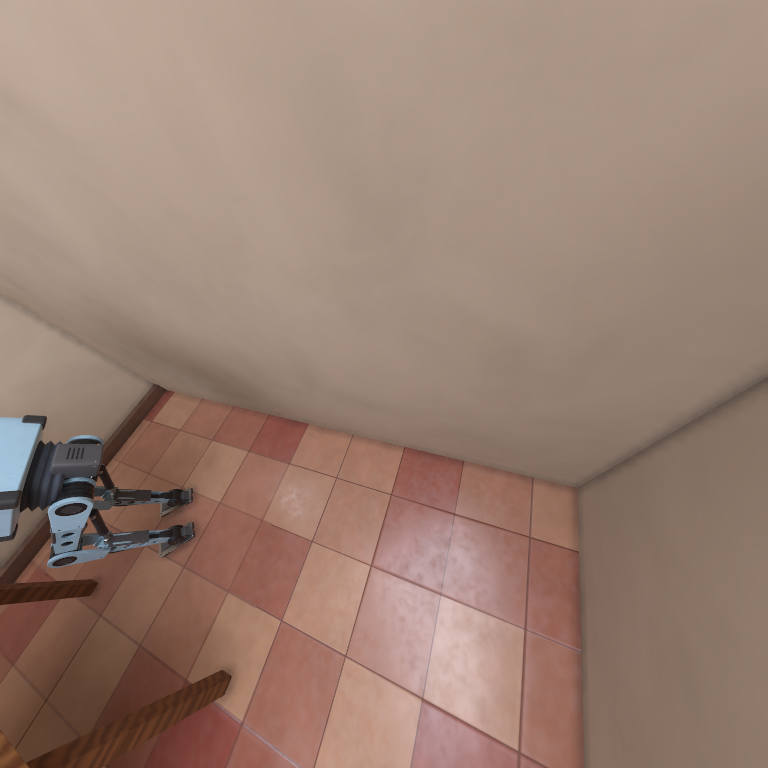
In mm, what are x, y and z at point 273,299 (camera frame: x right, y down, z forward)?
(-299, -229, 734)

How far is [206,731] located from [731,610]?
172.9cm

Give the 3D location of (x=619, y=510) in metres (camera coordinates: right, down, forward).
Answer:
(0.756, 0.406, 0.871)

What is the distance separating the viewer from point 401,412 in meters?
1.12

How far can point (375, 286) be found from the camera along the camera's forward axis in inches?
22.99

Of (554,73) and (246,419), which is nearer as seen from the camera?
(554,73)

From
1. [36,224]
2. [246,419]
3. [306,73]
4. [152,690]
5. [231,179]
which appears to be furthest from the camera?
[246,419]

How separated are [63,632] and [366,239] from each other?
2.37m

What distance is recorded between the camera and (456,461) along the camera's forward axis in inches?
55.36

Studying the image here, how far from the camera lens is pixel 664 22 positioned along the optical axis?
0.23 m

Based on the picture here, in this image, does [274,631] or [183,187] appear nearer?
[183,187]

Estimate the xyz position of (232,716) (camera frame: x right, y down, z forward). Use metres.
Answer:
(-0.599, 1.314, 1.071)

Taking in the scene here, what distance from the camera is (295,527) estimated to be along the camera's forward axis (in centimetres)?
140.4

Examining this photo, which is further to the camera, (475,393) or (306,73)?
(475,393)

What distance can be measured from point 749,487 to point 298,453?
5.413 ft

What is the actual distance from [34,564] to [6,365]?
1183 mm

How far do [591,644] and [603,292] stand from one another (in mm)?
1172

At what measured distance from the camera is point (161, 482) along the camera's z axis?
5.671ft

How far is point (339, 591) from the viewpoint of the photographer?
3.987ft

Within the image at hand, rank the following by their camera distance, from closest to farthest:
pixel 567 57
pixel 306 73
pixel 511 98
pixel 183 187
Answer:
pixel 567 57, pixel 511 98, pixel 306 73, pixel 183 187

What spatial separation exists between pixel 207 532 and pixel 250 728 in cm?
81.7

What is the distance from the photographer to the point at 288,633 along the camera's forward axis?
1.17m

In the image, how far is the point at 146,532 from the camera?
1.35 metres
